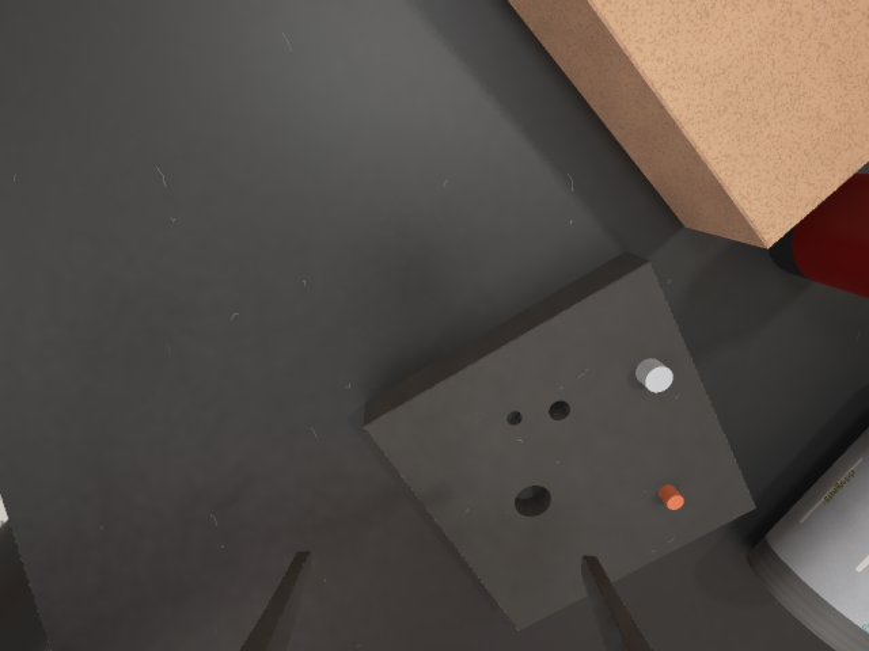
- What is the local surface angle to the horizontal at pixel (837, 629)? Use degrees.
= 35
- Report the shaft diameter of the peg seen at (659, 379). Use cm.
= 1
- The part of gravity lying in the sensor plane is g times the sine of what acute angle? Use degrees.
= 20
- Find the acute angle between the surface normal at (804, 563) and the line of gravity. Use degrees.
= 80
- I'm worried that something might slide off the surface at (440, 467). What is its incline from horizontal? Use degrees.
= 0
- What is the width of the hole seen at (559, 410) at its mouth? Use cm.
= 1
